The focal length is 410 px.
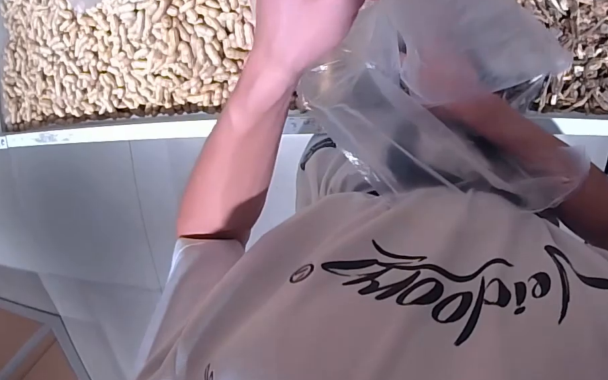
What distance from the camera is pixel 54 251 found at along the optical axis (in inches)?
87.83

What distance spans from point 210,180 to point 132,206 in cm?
175.7

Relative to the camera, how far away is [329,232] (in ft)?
1.068

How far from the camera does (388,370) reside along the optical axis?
7.60 inches

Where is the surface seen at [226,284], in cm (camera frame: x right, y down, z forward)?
(-6.0, 7.0, 30.1)

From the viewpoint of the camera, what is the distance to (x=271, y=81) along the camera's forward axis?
25.3 centimetres

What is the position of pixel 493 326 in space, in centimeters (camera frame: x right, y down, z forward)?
(10.2, 7.8, 20.3)

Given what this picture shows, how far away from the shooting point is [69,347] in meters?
2.660

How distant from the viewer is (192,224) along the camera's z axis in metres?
0.377

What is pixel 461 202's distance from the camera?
0.344 meters

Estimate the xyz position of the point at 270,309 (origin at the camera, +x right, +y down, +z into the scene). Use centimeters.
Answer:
(-2.3, 7.6, 25.7)

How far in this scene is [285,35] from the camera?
0.225m

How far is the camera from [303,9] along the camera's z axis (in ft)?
0.695
